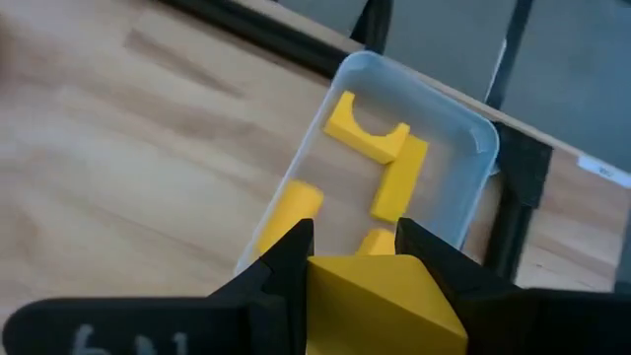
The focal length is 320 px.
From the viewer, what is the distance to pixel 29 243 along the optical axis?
22.8cm

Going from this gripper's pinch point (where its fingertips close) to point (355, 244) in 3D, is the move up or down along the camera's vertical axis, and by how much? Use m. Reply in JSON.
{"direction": "down", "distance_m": 0.034}

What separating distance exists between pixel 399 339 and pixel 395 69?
201 millimetres

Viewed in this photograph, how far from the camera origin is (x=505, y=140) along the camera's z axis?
283 millimetres

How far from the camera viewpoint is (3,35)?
24.2 cm

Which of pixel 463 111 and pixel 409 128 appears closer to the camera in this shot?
pixel 463 111

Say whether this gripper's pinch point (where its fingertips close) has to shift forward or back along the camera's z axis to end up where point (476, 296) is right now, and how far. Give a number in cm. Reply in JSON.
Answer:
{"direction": "back", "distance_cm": 5.1}

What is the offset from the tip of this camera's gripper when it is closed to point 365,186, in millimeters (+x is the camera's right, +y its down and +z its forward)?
(31, -14, 167)

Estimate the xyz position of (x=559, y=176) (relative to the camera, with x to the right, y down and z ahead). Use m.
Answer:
(0.240, -0.005, 0.314)

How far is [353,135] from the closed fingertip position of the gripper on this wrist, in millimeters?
152

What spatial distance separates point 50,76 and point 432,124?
0.999 ft

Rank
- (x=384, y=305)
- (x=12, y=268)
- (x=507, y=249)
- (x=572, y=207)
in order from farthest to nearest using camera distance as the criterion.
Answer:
(x=572, y=207) → (x=507, y=249) → (x=12, y=268) → (x=384, y=305)

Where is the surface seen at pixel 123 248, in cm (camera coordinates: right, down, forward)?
(-14.6, 5.1, 23.8)

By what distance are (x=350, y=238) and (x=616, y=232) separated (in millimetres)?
277

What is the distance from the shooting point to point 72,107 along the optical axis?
0.244 m

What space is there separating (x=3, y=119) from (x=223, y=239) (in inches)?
7.24

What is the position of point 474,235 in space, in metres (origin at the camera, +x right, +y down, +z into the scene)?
(0.143, 0.049, 0.290)

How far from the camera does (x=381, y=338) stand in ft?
0.212

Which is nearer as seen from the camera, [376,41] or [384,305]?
[384,305]

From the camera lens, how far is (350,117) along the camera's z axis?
0.247m

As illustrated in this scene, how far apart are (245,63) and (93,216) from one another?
0.170 metres

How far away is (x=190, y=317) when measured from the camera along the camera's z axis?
0.116ft

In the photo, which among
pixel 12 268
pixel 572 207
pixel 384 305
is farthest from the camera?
pixel 572 207

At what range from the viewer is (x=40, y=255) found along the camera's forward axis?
228mm

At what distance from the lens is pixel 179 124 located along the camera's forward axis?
0.257 metres

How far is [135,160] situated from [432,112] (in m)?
0.236
